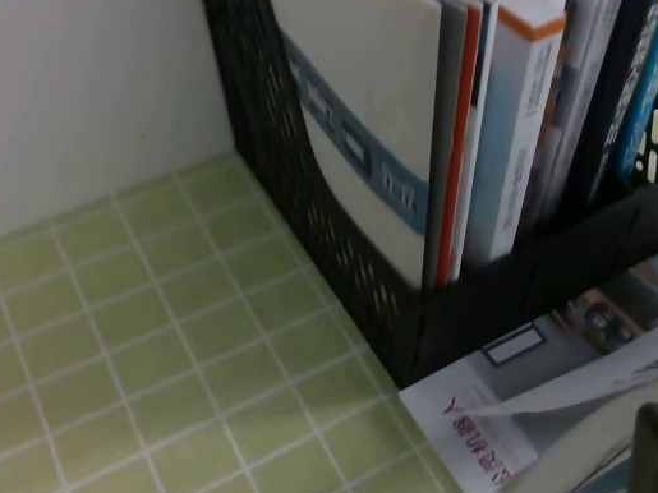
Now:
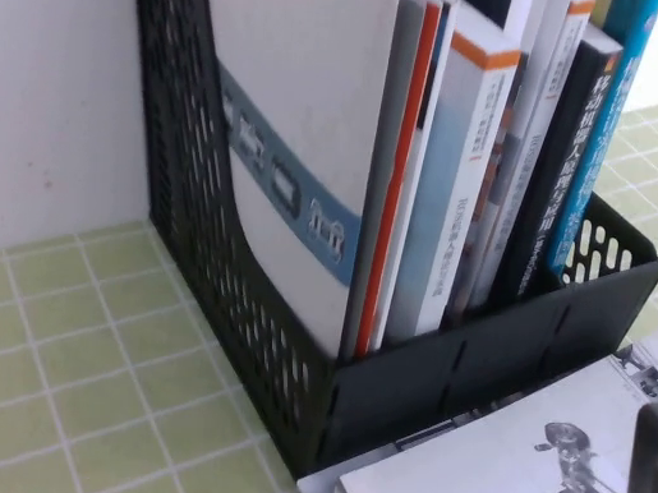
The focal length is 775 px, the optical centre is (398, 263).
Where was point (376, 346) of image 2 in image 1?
[454, 278]
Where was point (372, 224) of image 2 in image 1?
[439, 187]
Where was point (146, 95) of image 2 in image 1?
[216, 40]
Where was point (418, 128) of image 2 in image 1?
[472, 105]
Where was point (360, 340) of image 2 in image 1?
[440, 275]
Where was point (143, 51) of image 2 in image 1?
[208, 1]
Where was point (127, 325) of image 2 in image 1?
[232, 255]
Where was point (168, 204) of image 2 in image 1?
[251, 138]
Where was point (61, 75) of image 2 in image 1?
[138, 35]
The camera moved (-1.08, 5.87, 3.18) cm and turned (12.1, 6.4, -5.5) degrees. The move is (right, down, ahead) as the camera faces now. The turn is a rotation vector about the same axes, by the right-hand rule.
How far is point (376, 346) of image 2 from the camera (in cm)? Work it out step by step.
Match in image 1: (454, 278)
Lens distortion: small
Without the rotation = (454, 278) rotated by (-12.1, -6.4, 5.5) degrees = (358, 446)
Shift in y = 446 − 346 = 100 px
Pixels from centre = 446 − 263 = 183 px
Depth = (focal length × move down − pixels from centre × move ahead) / shift = (775 × 5.87 − 183 × 3.18) / 100 = (4549.25 − 581.94) / 100 = 3967.31 / 100 = 39.7 cm
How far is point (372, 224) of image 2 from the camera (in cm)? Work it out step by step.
Match in image 1: (439, 187)
Lens distortion: small
Without the rotation = (439, 187) rotated by (-12.1, -6.4, 5.5) degrees = (351, 351)
Shift in y = 351 − 224 = 127 px
Pixels from centre = 351 − 263 = 88 px
Depth = (focal length × move down − pixels from centre × move ahead) / shift = (775 × 5.87 − 88 × 3.18) / 127 = (4549.25 − 279.84) / 127 = 4269.41 / 127 = 33.6 cm
